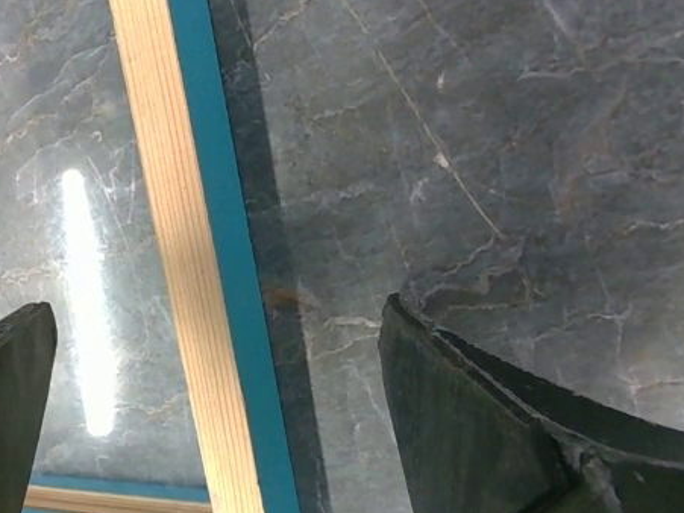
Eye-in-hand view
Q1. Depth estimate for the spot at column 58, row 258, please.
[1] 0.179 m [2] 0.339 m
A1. 1

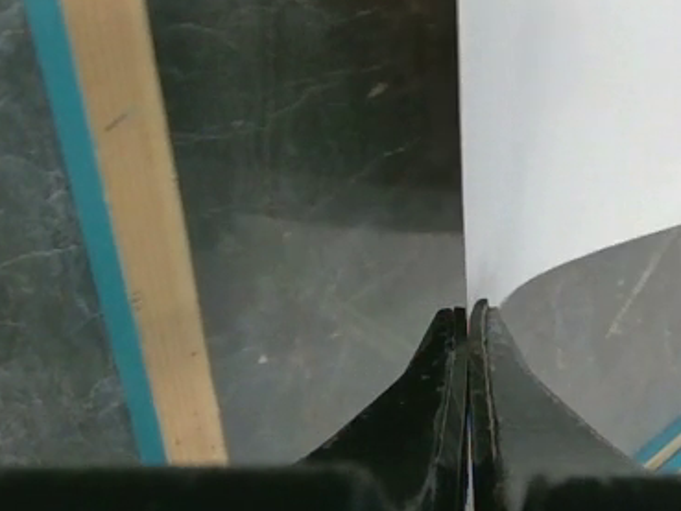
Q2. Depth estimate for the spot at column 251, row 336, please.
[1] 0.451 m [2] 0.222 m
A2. 2

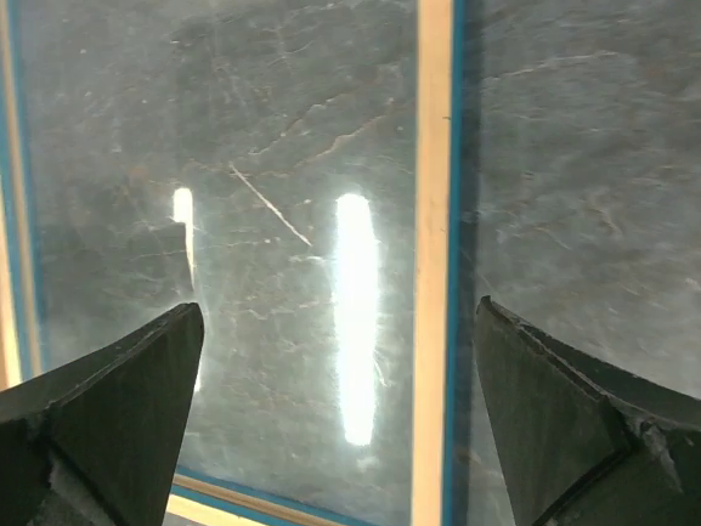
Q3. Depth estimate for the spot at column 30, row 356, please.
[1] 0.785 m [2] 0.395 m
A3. 2

